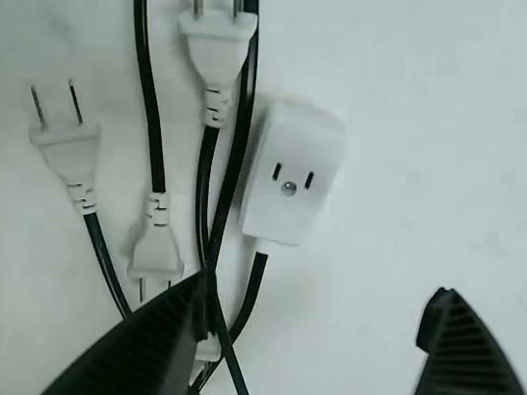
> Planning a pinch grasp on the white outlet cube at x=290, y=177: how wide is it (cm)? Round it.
About 3 cm.
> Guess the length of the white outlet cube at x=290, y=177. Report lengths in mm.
Maybe 55 mm.
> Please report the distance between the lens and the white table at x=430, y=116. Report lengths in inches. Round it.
The camera is 6 in from the white table at x=430, y=116.
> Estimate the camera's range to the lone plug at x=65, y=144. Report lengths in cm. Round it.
It's roughly 18 cm from the lens.
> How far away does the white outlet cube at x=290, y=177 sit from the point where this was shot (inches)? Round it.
Maybe 6 in.
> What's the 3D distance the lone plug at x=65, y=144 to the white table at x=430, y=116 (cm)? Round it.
About 14 cm apart.
